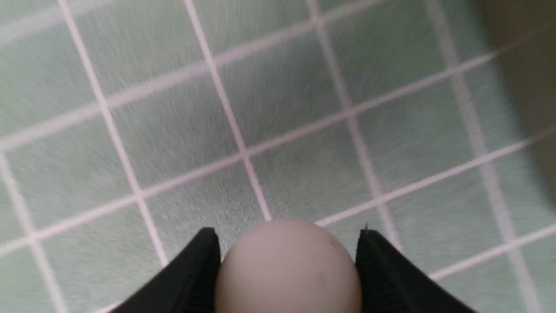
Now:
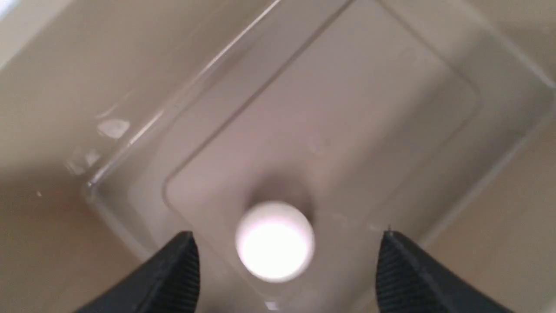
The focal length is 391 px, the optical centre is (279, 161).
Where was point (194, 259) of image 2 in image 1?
on the gripper
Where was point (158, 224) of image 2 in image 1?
out of view
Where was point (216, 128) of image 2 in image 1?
out of view
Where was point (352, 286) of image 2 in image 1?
out of view
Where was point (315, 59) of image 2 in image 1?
out of view
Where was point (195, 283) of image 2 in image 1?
on the gripper
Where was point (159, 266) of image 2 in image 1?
on the gripper
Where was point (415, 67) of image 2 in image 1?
out of view
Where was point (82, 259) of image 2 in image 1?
out of view
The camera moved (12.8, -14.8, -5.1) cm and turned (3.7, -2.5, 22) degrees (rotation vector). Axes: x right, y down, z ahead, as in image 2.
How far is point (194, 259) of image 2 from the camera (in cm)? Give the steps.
Match in image 1: it moves with the camera, so can't triangulate
Depth by eye: about 11.2 cm
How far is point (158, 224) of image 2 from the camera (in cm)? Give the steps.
Match in image 1: out of view, so can't triangulate
Depth by eye: about 21.1 cm
